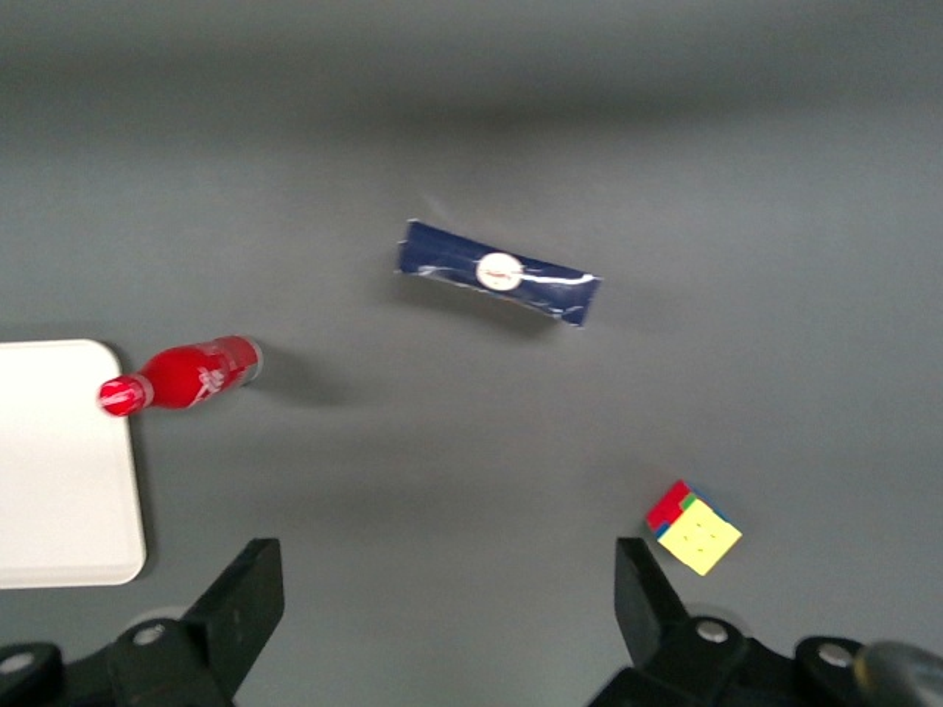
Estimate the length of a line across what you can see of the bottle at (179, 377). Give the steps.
Physical size ~ 4.9 cm
Endpoints: (170, 350), (189, 406)
Size in pixels = sqrt((189 - 170)**2 + (406 - 350)**2) = 59 px
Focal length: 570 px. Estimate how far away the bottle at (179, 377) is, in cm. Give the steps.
Distance = focal length * physical size / size in pixels = 570 * 4.9 / 59 = 47.3 cm
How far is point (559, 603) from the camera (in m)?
0.612
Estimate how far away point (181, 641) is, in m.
0.102
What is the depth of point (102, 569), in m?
0.617
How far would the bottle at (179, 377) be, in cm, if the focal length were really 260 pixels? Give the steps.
Distance = focal length * physical size / size in pixels = 260 * 4.9 / 59 = 21.6 cm
